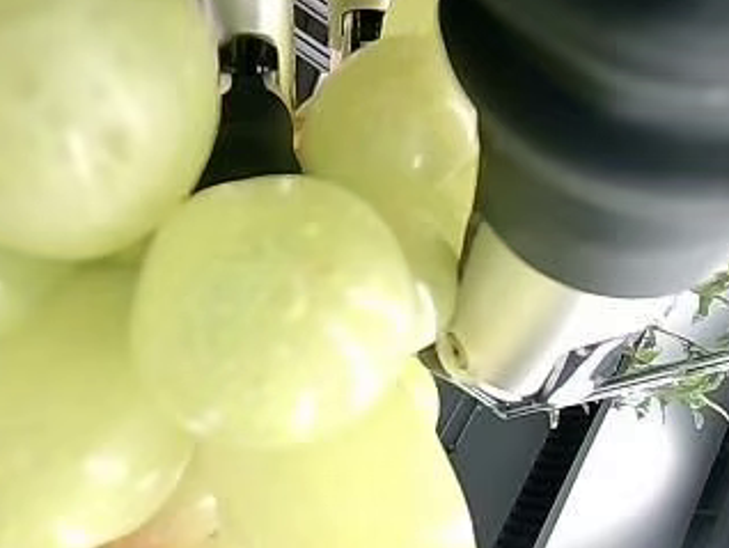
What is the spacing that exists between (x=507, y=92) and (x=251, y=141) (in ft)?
0.205

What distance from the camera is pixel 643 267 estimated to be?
2.80 inches

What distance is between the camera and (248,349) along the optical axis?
0.067 m

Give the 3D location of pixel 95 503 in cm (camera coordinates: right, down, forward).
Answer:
(-2.9, 2.5, 7.6)

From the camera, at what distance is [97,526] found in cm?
7.8

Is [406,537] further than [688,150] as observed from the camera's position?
Yes

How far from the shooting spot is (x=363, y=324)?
0.071 metres

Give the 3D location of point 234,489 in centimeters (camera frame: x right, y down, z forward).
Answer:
(-1.6, 2.6, 8.6)

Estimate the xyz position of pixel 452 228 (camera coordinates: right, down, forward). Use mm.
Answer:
(13, -7, 106)

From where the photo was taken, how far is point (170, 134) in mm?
67

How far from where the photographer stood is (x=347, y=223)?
0.074 metres

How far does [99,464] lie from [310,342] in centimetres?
2.8

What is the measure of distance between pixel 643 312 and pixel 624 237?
0.016m

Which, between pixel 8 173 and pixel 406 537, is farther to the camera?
pixel 406 537

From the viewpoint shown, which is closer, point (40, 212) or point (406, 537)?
point (40, 212)

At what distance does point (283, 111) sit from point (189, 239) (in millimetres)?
60

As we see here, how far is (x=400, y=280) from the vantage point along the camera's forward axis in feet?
0.253

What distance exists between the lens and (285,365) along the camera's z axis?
6.8 centimetres

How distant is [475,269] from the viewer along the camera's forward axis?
3.49 inches

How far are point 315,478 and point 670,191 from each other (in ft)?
0.163
